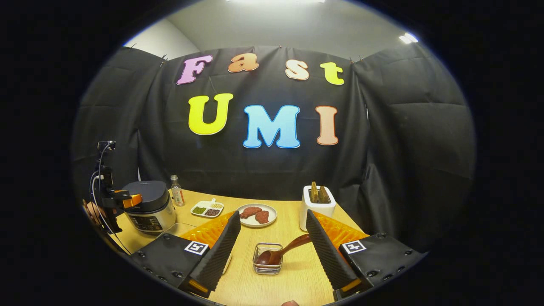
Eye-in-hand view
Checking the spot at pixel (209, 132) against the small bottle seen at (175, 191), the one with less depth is the small bottle seen at (175, 191).
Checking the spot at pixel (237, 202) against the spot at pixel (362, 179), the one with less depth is the spot at pixel (237, 202).
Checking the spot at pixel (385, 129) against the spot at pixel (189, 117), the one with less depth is the spot at pixel (385, 129).
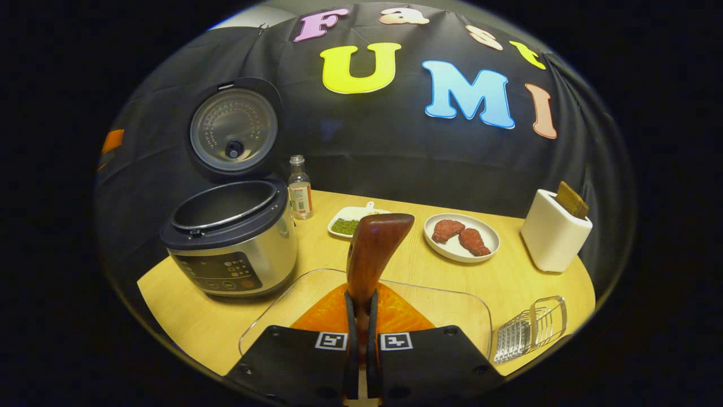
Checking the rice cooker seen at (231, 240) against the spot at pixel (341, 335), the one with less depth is the spot at pixel (341, 335).
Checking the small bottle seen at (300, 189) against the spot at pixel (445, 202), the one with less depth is the small bottle seen at (300, 189).
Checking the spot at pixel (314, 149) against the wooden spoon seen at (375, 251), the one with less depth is the wooden spoon seen at (375, 251).
